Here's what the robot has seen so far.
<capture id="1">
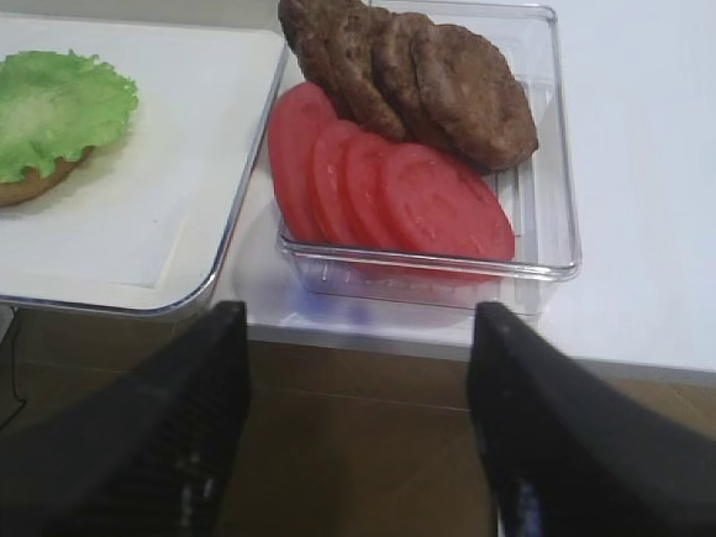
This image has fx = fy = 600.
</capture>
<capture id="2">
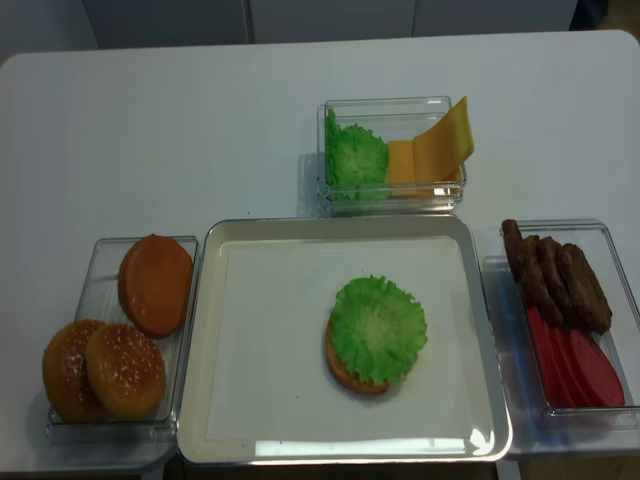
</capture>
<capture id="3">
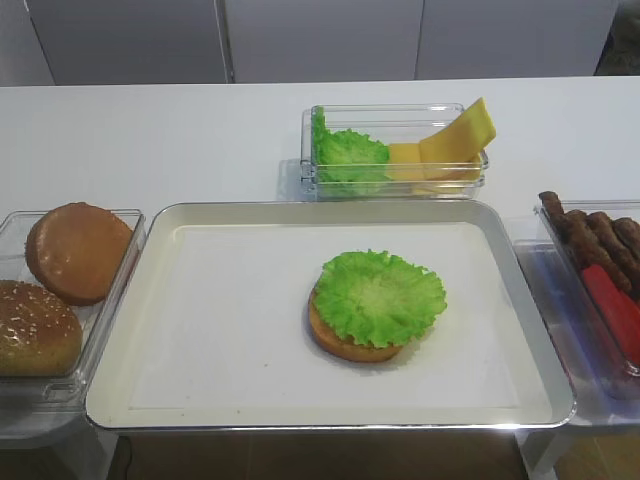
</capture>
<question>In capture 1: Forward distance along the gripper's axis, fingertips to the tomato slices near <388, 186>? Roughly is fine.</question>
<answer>Around 6 inches to go.</answer>
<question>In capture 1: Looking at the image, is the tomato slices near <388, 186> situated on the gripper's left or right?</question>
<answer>I'm going with right.</answer>
